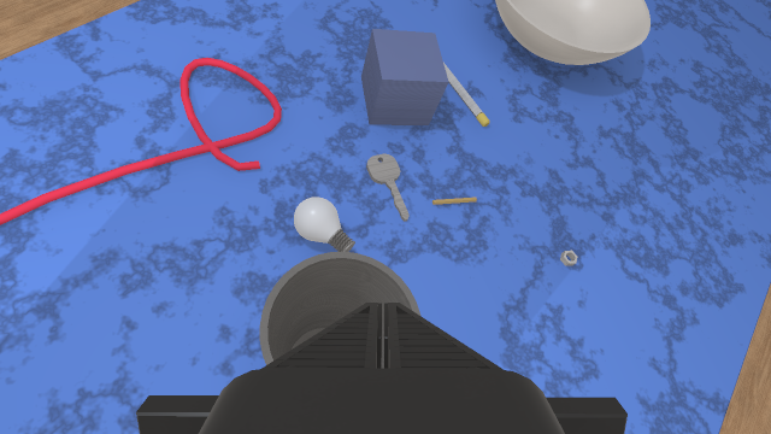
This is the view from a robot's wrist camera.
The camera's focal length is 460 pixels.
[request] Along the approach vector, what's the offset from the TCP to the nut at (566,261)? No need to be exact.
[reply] 17 cm ahead.
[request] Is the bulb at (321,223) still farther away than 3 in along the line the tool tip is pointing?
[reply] yes
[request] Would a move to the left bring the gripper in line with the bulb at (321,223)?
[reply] yes
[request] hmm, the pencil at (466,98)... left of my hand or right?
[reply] Right, I think.
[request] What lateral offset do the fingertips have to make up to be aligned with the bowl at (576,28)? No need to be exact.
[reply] Looks like 19 cm right.
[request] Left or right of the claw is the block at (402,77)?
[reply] Right for the block at (402,77).
